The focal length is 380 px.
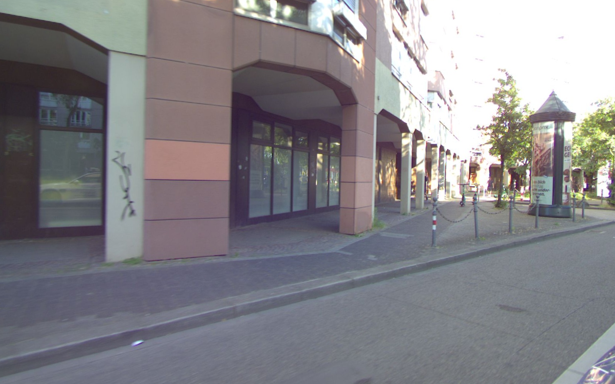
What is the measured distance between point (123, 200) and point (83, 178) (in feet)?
9.30

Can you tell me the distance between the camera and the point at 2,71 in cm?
708

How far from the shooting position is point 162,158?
5.95m

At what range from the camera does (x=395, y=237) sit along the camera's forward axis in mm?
9233

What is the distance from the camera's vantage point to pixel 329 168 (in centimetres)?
1465

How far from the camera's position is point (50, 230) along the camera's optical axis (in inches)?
300

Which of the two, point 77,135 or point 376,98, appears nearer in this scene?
point 77,135

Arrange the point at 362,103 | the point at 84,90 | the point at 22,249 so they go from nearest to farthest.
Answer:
the point at 22,249, the point at 84,90, the point at 362,103

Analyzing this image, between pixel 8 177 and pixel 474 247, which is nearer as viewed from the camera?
pixel 8 177

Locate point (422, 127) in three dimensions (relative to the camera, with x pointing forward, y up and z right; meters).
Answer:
(17.03, 2.75, 5.13)

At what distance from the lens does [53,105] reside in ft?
30.8

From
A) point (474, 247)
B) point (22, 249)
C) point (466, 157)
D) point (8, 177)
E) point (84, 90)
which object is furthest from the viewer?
point (466, 157)

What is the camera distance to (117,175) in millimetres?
5768

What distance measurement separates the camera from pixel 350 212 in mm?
9327

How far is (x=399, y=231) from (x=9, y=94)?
9.10 metres

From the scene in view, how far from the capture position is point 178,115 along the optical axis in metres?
6.02

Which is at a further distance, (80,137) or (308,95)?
(308,95)

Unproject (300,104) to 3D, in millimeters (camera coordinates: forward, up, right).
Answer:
(9816, 2178, -183)

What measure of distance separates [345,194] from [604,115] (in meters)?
22.7

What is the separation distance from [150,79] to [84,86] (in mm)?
2960

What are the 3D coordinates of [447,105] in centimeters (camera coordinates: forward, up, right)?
(2372, 520, 865)

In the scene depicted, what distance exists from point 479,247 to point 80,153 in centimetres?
876

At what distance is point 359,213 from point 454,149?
2187 centimetres
